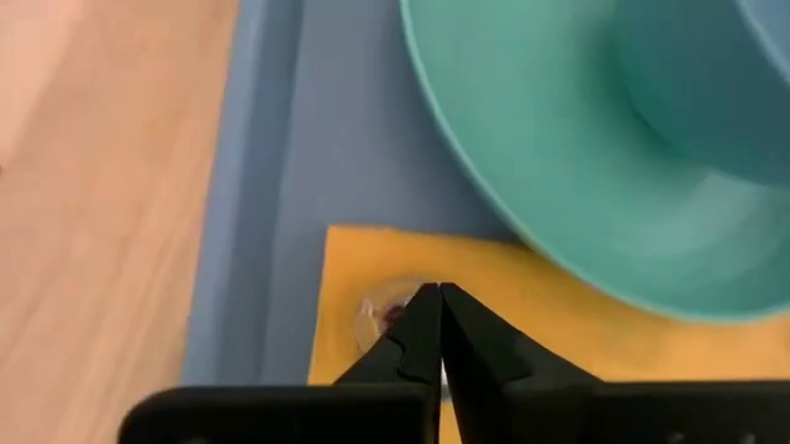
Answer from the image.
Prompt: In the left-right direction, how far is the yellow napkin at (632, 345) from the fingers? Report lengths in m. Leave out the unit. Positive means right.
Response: 0.087

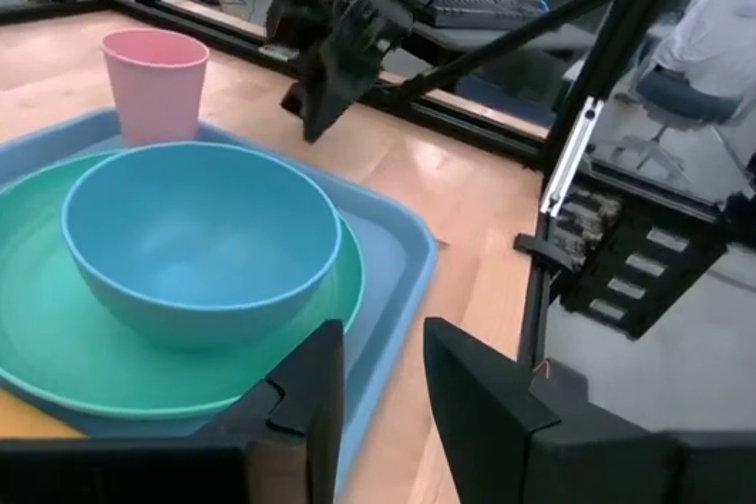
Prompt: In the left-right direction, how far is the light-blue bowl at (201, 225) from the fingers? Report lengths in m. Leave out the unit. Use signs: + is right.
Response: -0.109

